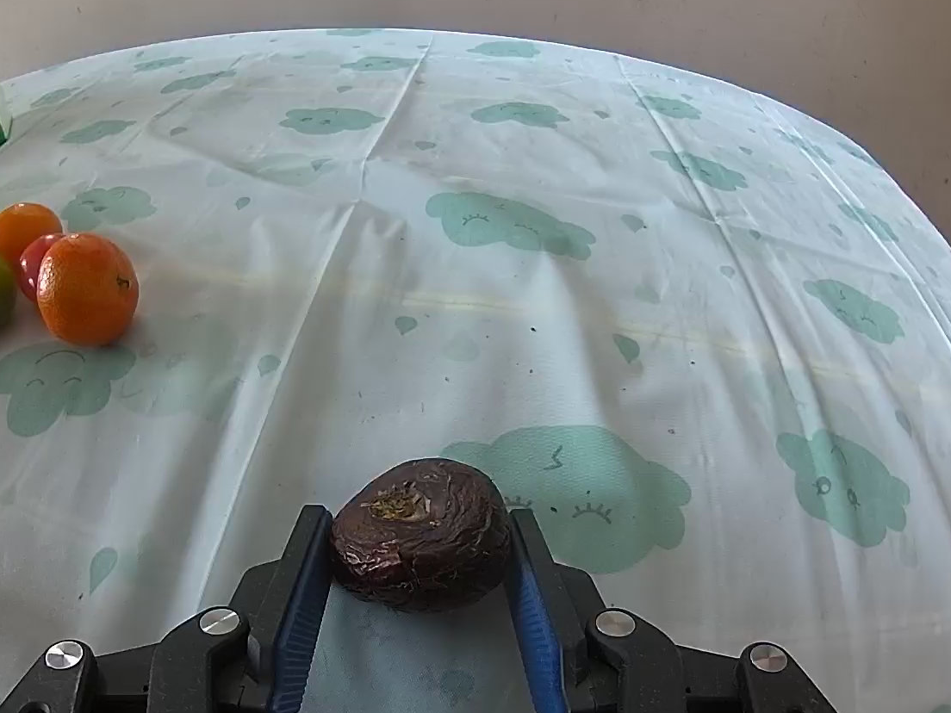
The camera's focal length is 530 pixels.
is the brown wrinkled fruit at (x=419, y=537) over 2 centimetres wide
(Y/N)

Y

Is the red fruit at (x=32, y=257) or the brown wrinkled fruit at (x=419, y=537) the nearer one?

the brown wrinkled fruit

